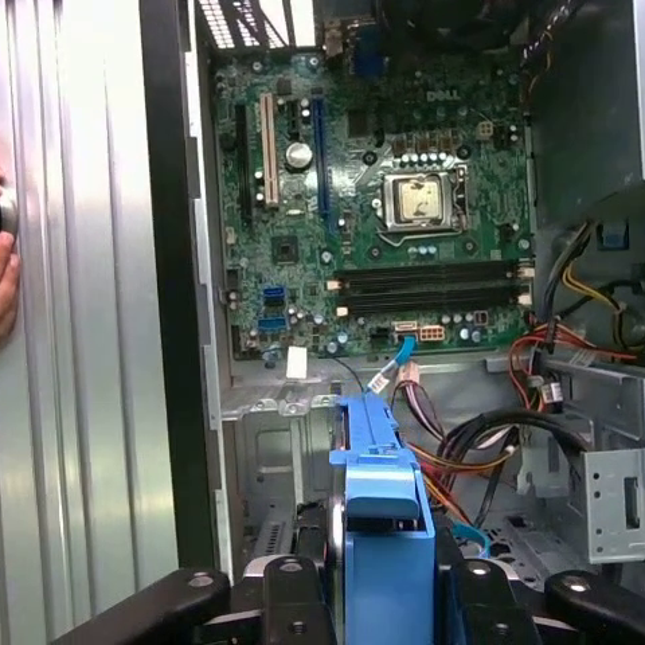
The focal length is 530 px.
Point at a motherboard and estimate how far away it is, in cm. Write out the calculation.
Location: (375, 195)
Opposite edges: (367, 47), (383, 353)
Apparent size = sqrt((383 - 367)**2 + (353 - 47)**2) = 306 px
Actual size ~ 23.6 cm
Depth = focal length * actual size / apparent size = 530 * 23.6 / 306 = 40.9 cm
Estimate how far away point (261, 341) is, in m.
0.425
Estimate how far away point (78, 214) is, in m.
0.444
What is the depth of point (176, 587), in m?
0.102
